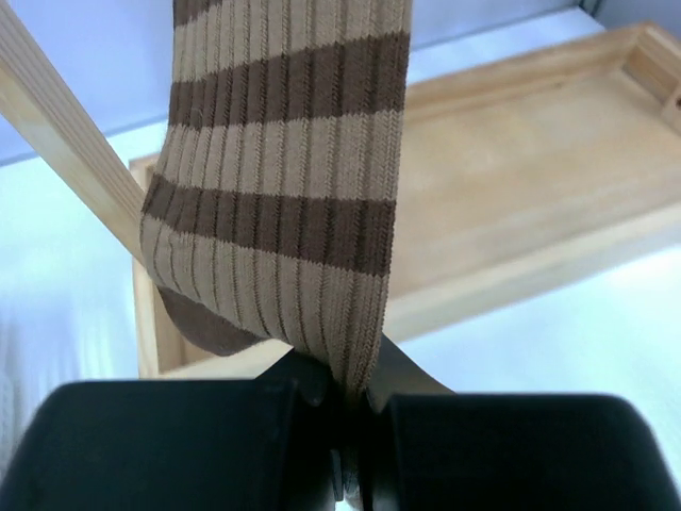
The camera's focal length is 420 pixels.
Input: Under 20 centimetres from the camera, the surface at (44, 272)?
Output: No.
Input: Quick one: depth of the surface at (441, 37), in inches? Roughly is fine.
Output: 22 inches.
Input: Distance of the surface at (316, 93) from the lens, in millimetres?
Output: 72 millimetres.
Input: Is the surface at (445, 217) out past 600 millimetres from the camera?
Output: No.
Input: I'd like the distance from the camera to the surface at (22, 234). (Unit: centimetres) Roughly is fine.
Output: 42 centimetres.
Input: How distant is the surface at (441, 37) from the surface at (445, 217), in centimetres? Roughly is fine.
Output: 32 centimetres.
